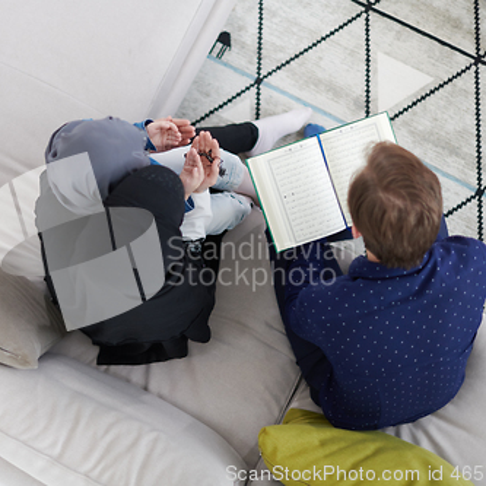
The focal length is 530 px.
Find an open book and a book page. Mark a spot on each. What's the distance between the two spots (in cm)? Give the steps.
Open book: pixel (314, 180), depth ~ 124.3 cm
Book page: pixel (352, 151), depth ~ 124.3 cm
Gap across the image ~ 11.2 cm
Depth gap = 124.3 - 124.3 = 0.0 cm
Straight-line distance = sqrt(gap across the image**2 + depth gap**2) = sqrt(11.2**2 + 0.0**2) = 11.2 cm
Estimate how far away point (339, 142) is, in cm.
124.3
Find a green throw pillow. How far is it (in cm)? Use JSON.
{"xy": [346, 456], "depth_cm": 98.2}
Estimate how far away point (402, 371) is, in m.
1.038
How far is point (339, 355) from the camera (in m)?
1.069
